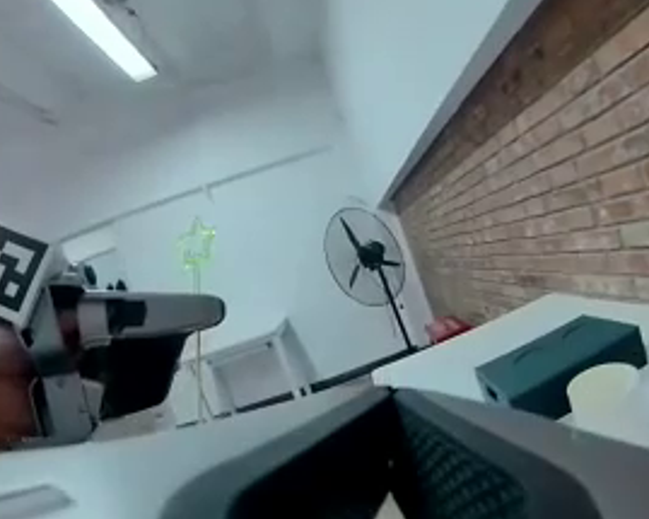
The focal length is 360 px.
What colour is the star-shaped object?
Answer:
Yellow-green
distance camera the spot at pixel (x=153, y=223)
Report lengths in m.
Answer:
3.42 metres
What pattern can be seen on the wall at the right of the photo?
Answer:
The wall has rows of bricks with visible joints between them.
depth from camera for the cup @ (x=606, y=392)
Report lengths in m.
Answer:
0.31 metres
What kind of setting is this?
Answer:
An indoor room with white tables
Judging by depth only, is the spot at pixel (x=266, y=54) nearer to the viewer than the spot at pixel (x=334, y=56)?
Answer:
nope
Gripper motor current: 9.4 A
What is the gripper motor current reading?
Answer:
The gripper motor current is 9.4 A.
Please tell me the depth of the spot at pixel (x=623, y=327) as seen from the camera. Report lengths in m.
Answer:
0.45 metres
